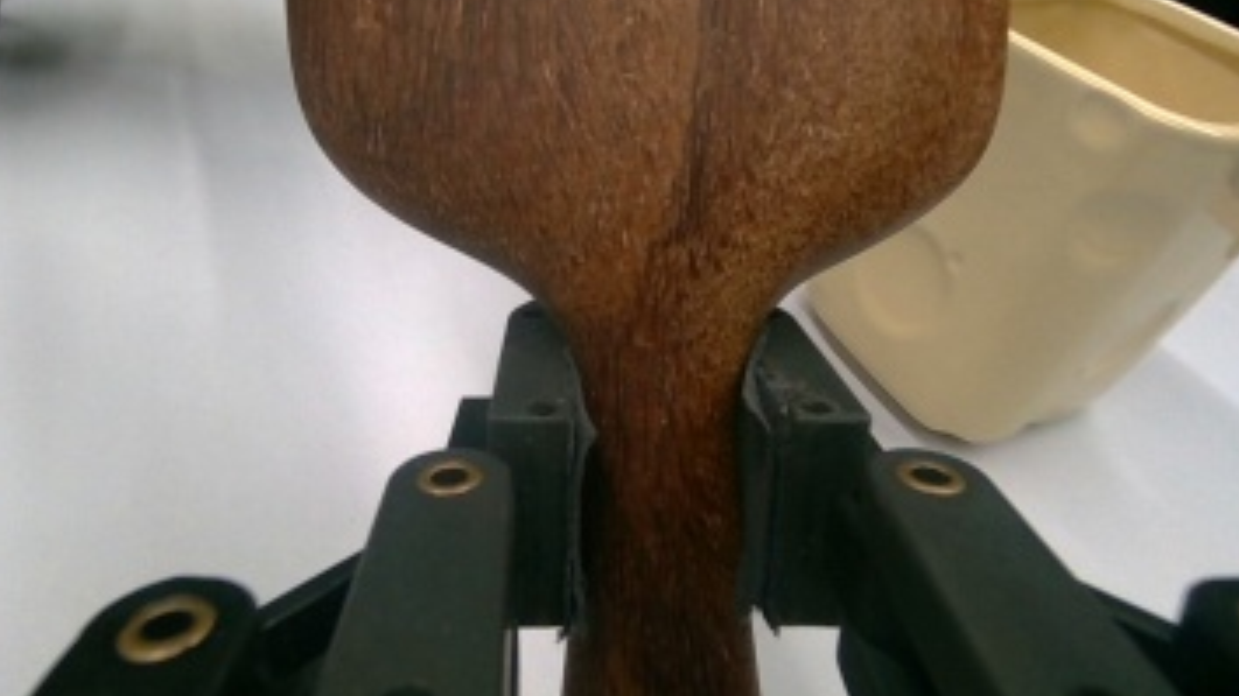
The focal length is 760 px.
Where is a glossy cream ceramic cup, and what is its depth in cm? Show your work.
Pixel: (995, 313)
Opposite edges: (933, 429), (1204, 18)
Span in pixels = sqrt((1204 - 933)^2 + (429 - 18)^2) = 492 px
True span: about 13.1 cm
Depth = focal length * true span / span in pixels = 760 * 13.1 / 492 = 20.2 cm
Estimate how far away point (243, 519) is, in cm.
17.7
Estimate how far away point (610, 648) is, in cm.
7.8
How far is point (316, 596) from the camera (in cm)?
6.6
